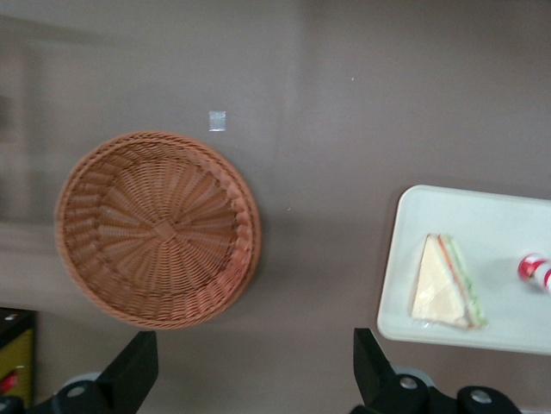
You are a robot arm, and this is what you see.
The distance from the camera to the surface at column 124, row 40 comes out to 19.3in.
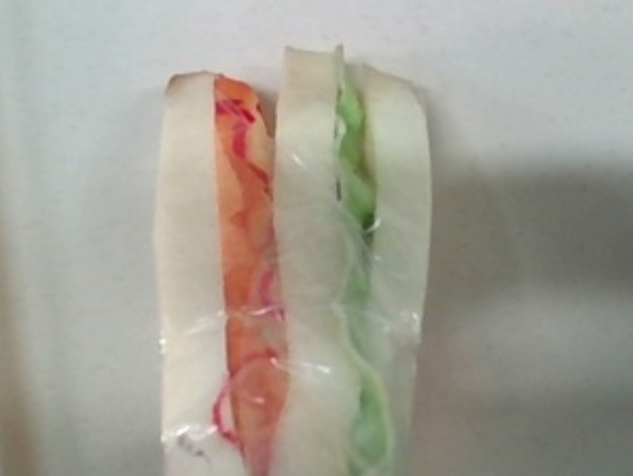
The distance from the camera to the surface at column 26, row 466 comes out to 8.4in.
